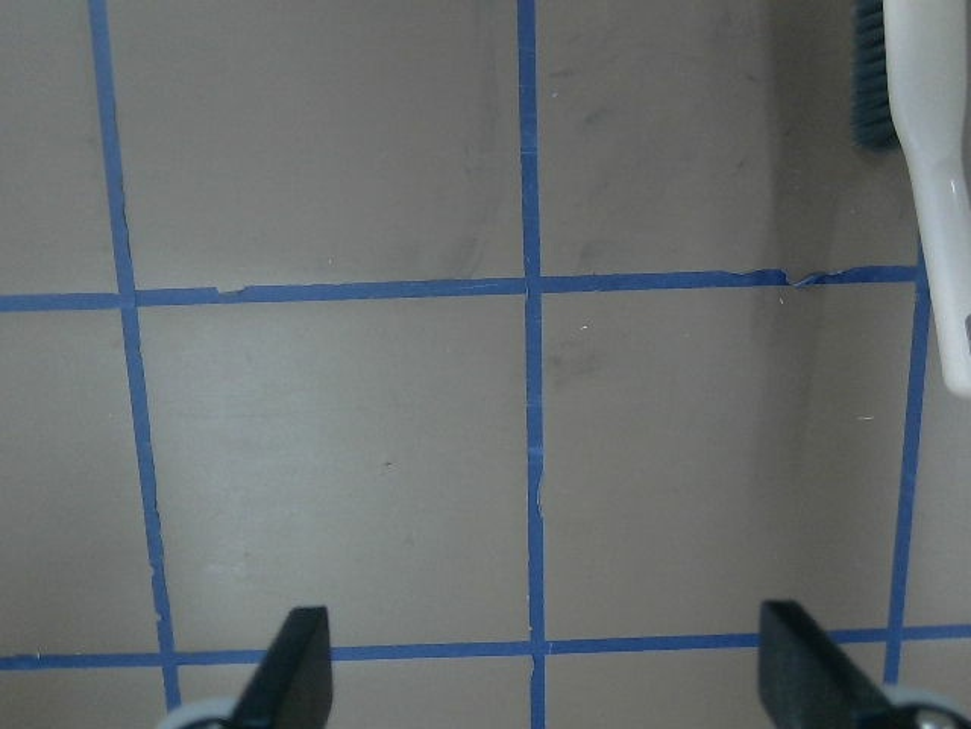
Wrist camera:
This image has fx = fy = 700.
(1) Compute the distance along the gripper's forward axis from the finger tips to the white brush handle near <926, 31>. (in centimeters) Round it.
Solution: Approx. 21 centimeters
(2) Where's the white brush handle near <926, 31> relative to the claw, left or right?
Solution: Right
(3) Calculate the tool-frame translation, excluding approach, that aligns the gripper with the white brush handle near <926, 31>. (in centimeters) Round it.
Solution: Right 21 centimeters and up 21 centimeters
